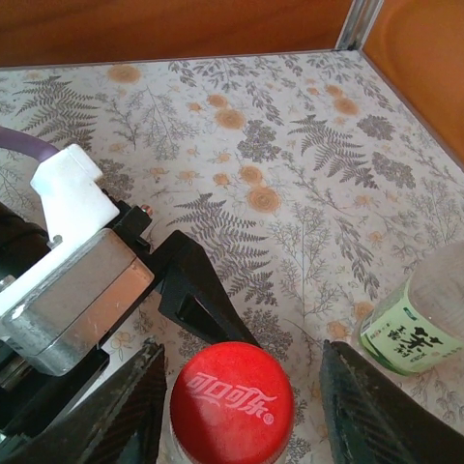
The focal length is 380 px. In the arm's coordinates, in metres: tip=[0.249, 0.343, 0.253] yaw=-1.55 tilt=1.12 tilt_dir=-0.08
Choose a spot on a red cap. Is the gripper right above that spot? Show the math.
Red cap: at (232, 407)
Spot straight below the gripper: (244, 361)
Gap right in the picture: about -0.003 m
Gap up in the picture: about -0.013 m
Picture right, in the arm's axes = (cos(yaw), sin(yaw)) = (cos(-1.55), sin(-1.55)) = (0.021, -1.000)
Picture up, in the arm's axes = (-sin(yaw), cos(yaw)) = (1.000, 0.021)
Move = gap right * picture right + gap up * picture up = -0.003 * (0.021, -1.000) + (-0.013) * (1.000, 0.021) = (-0.013, 0.003) m
Target = tip + move = (0.249, 0.343) + (-0.013, 0.003) = (0.236, 0.346) m
Length of the move = sqrt((-0.013)^2 + 0.003^2) = 0.013 m
Lined up (within 0.02 m)? 0.013 < 0.02, so yes
